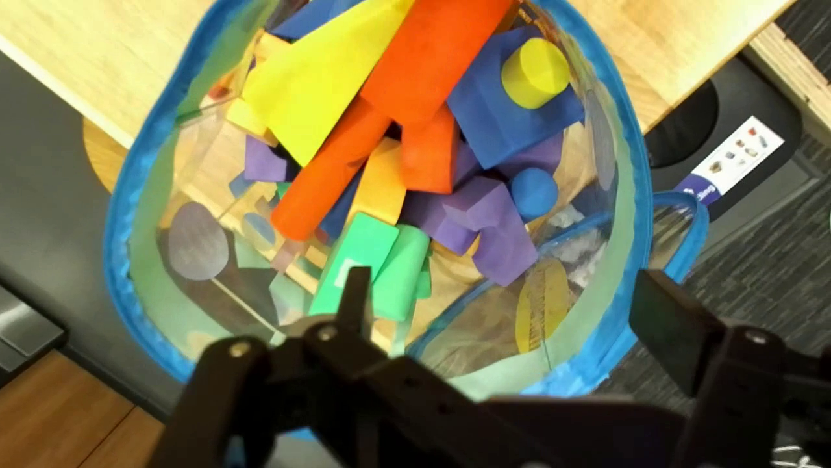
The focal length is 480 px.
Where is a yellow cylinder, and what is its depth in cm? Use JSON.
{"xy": [534, 73], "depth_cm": 28.1}
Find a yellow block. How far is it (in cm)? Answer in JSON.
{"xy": [318, 77], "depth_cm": 33.3}
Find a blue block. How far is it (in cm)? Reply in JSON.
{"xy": [484, 129], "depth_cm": 32.2}
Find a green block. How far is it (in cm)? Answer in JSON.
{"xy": [357, 253], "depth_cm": 38.1}
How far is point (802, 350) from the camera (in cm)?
161.5
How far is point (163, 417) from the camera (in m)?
2.360
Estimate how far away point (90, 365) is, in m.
2.322
